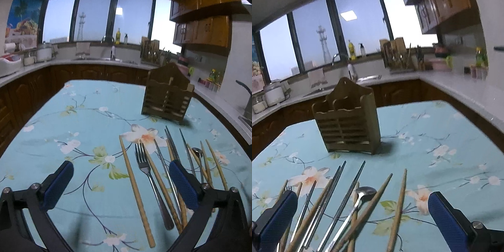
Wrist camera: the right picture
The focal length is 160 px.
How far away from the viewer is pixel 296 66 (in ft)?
6.465

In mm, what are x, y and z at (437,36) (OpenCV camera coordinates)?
(804, -1195, 1730)

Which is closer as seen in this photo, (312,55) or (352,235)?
(352,235)

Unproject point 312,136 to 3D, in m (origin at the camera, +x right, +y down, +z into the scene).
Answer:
(-0.242, 0.036, 0.547)

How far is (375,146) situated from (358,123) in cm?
7.3

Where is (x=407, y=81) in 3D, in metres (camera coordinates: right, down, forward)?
(0.261, -0.393, 1.332)

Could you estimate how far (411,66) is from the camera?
5.494 ft

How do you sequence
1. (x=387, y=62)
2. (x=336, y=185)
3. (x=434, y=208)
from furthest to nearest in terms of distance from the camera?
1. (x=387, y=62)
2. (x=336, y=185)
3. (x=434, y=208)

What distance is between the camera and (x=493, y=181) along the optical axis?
0.212 metres

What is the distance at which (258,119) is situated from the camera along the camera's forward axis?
1.111 m

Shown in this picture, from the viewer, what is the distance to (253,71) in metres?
1.711

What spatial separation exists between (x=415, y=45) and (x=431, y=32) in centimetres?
28.9

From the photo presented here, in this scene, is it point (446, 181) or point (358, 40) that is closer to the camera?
point (446, 181)

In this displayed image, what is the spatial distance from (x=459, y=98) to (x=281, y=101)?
1.994m

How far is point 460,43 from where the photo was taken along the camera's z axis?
1318mm

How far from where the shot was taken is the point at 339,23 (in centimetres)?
175.8

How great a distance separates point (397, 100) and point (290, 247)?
4.414ft

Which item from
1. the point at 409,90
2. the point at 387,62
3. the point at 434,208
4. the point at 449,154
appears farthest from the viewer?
the point at 387,62

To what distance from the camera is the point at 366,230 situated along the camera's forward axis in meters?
0.184

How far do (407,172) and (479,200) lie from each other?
0.481 feet

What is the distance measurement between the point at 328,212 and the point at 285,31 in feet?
8.449

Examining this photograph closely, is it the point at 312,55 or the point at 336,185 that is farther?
the point at 312,55

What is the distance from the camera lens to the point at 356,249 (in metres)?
0.155
